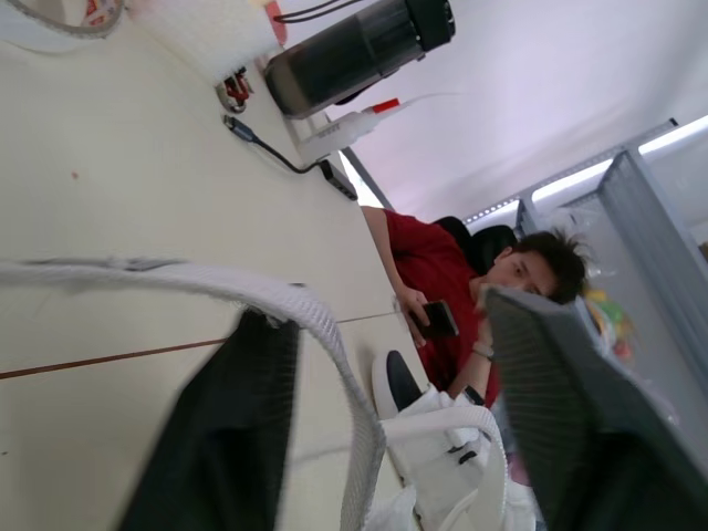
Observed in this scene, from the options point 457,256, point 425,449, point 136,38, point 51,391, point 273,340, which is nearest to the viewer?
point 273,340

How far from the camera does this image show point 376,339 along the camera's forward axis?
0.48 m

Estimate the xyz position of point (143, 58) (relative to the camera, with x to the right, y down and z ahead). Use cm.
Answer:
(-12.8, -12.7, 25.9)

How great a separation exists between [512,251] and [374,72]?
2.472ft

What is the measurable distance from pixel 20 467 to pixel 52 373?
26 mm

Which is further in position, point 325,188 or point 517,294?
point 325,188

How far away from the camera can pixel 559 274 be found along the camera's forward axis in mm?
1009

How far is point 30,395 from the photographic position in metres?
0.12

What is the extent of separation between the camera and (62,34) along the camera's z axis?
0.18 meters

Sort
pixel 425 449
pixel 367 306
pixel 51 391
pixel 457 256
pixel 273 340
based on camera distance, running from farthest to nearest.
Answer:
pixel 457 256 > pixel 367 306 > pixel 425 449 > pixel 51 391 > pixel 273 340

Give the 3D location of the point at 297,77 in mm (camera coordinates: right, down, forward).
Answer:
(-62, -202, 462)

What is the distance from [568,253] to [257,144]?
0.89m

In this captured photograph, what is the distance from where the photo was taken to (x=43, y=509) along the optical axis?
0.11 m

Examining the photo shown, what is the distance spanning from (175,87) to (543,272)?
0.94m

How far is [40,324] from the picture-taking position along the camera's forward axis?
130mm

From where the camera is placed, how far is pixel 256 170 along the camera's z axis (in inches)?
14.03

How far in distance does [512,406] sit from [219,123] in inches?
12.04

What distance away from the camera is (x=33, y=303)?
131 millimetres

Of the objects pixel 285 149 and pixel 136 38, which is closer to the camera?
pixel 136 38

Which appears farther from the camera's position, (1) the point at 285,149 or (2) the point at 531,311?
(1) the point at 285,149

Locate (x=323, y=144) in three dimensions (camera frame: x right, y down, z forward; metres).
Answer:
(-0.036, -0.139, 0.491)

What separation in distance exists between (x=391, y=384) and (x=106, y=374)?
0.879 ft

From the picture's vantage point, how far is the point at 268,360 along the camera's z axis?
0.07 m
